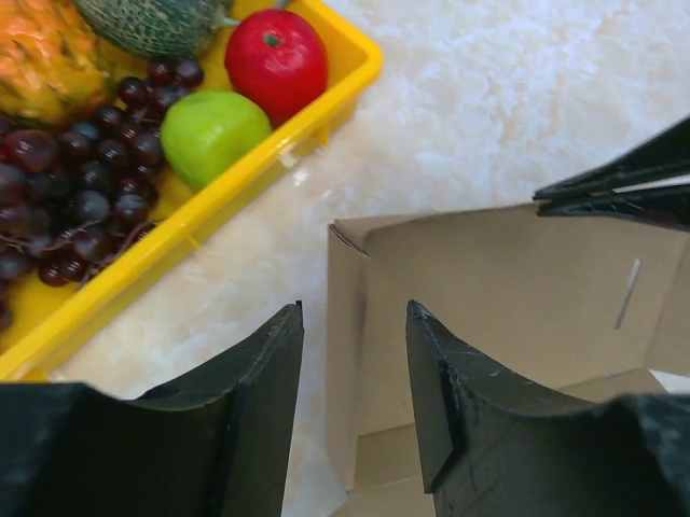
Q: What's the difference between how far the point at (x=45, y=252) is and how far the point at (x=499, y=493) is from the camera?
A: 198 millimetres
Q: What's the difference between how far the point at (x=159, y=156) is and how far the point at (x=445, y=334) is from the camera?
A: 166 millimetres
Q: What's the difference between how far the point at (x=46, y=285) is and how far the point at (x=571, y=211) is from the camera?
A: 113 millimetres
Q: Compute the depth of the point at (x=97, y=227) in camera coordinates.
A: 248 millimetres
Q: distance from the point at (x=571, y=211) to the point at (x=499, y=493)?
A: 140 millimetres
Q: What's the spatial distance between the point at (x=97, y=227) and the point at (x=445, y=334)?
A: 226 millimetres
